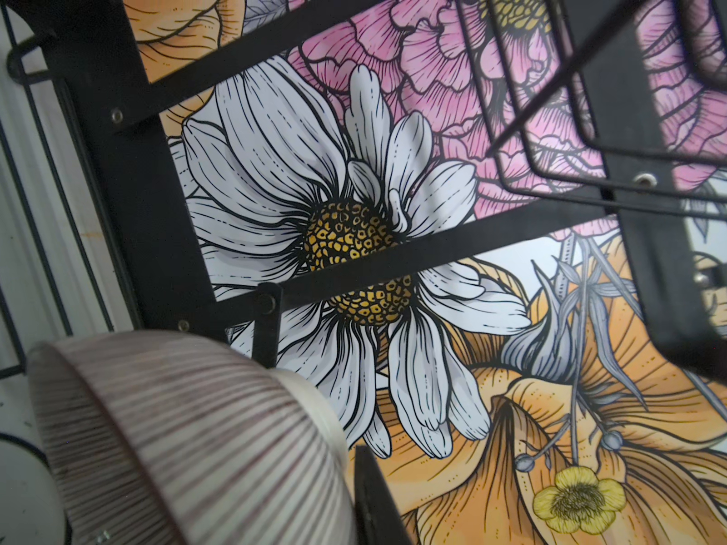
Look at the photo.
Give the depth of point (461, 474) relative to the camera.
26.3 cm
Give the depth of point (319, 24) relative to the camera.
12.4 cm
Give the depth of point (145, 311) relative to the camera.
14.3 cm
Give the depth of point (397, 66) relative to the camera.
23.3 cm
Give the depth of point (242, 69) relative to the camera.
12.9 cm
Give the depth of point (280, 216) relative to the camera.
25.1 cm
